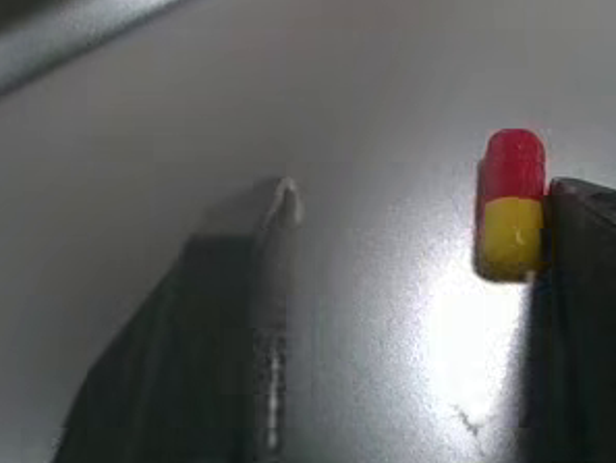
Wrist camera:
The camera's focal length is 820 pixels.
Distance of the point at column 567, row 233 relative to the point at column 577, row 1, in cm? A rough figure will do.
~4 centimetres
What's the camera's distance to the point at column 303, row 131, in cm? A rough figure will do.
I'd say 11 centimetres.
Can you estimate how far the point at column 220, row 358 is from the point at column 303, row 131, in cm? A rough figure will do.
Estimated: 5 centimetres.
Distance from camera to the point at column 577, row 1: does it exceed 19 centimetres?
No
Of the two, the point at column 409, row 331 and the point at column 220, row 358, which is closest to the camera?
the point at column 220, row 358
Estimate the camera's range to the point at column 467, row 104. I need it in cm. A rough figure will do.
Close to 11 centimetres.
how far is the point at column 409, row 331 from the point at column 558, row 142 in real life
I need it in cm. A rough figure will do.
Roughly 3 centimetres.
